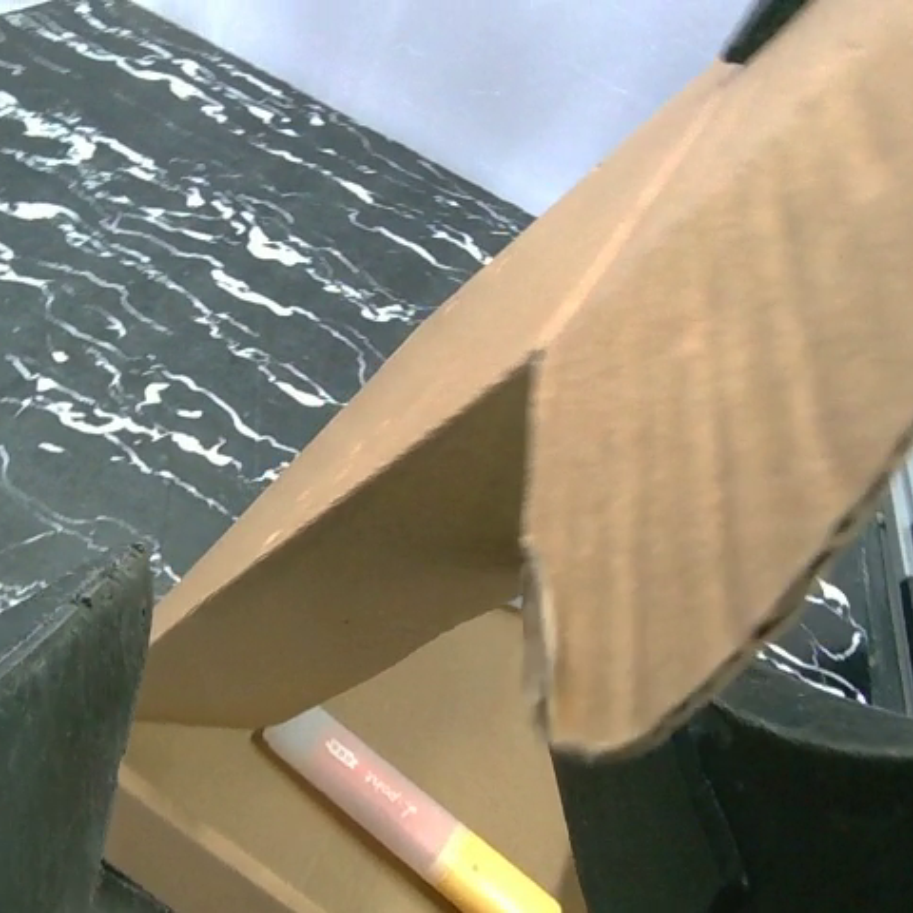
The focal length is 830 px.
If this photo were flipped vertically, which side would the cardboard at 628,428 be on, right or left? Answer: right
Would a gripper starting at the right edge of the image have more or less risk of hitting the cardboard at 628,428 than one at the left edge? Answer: more
